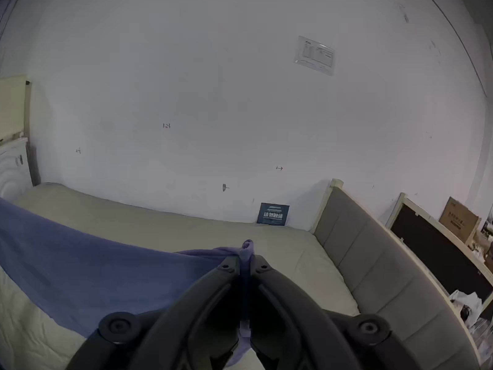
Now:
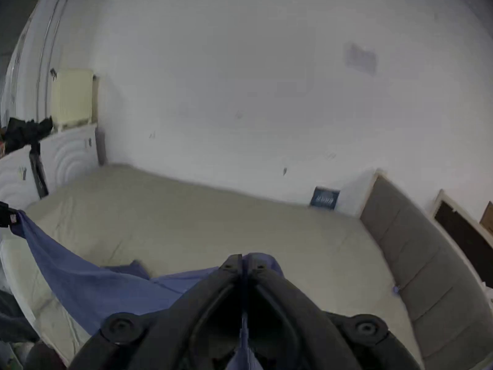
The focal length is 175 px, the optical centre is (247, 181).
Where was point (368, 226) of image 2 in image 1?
[322, 242]
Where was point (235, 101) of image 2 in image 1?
[162, 107]
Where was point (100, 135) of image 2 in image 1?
[31, 150]
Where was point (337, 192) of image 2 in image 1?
[286, 208]
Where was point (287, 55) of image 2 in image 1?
[227, 49]
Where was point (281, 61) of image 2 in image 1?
[219, 56]
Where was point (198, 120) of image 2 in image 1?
[122, 132]
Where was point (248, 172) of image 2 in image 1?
[181, 191]
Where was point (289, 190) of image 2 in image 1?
[230, 209]
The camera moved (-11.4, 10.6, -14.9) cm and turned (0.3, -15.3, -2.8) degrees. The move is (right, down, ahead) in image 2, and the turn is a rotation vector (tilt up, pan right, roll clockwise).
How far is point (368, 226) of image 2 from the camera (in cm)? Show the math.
Match in image 1: (322, 242)
Lens distortion: too large to triangulate
Estimated depth: about 84.7 cm
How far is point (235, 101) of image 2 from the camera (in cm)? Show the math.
Match in image 1: (162, 107)
Lens distortion: too large to triangulate
Estimated depth: about 97.0 cm
